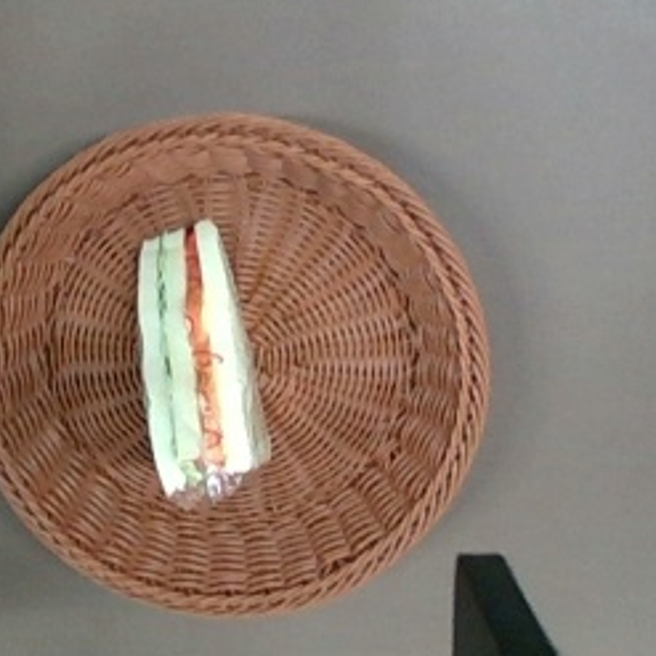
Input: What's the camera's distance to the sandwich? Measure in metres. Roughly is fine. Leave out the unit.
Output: 0.53
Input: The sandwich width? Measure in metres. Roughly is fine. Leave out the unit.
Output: 0.06
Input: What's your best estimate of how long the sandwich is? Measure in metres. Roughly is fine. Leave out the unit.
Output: 0.15
